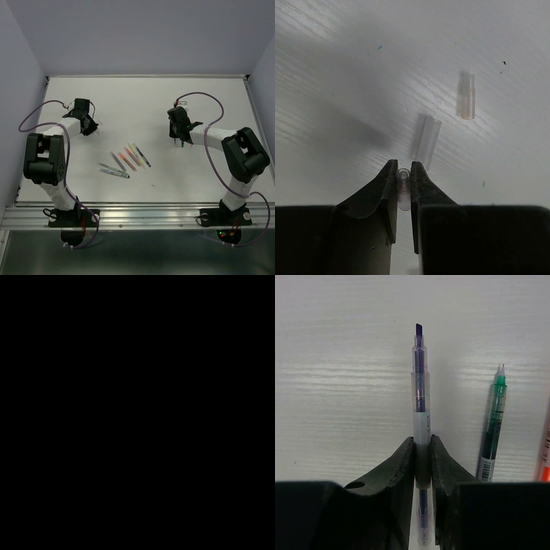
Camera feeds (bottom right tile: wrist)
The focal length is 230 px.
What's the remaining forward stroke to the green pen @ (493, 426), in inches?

about 0.4 inches

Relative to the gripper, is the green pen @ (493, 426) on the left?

no

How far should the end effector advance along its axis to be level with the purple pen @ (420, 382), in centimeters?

about 1.6 centimeters

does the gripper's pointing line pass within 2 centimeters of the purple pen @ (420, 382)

no

